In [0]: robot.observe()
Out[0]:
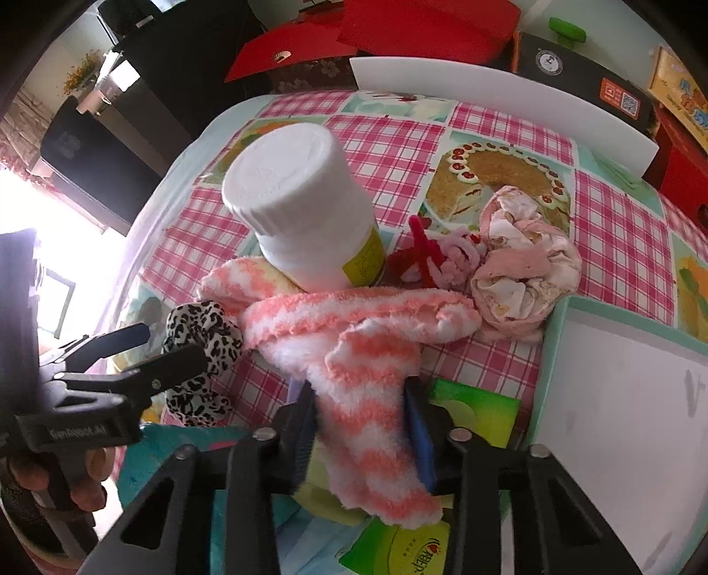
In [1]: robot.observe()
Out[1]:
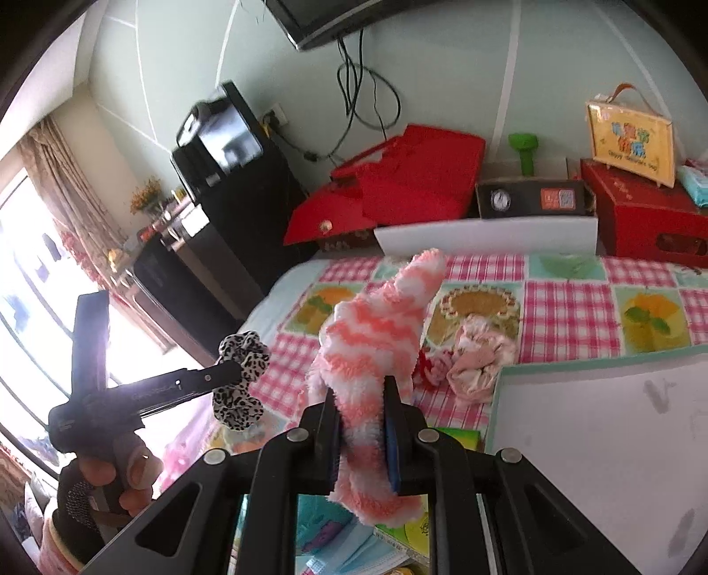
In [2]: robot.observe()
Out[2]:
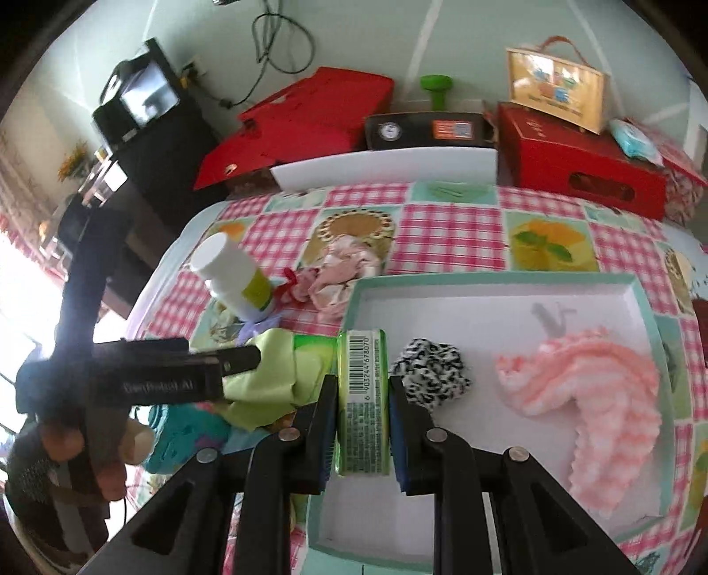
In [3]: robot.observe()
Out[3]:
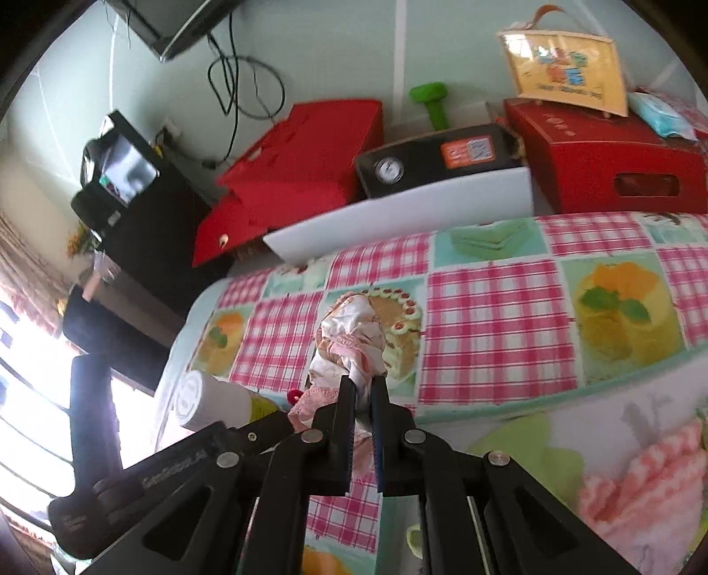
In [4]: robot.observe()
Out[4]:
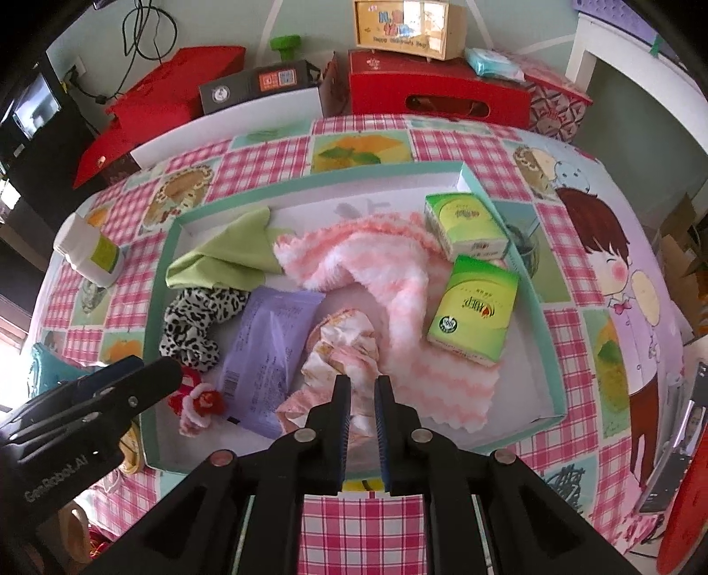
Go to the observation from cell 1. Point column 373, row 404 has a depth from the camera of 10 cm.
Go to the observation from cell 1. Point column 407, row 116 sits 54 cm from the camera.
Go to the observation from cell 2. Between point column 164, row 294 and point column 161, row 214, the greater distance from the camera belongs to point column 161, row 214.
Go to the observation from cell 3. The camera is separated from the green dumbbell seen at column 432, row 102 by 38 cm.
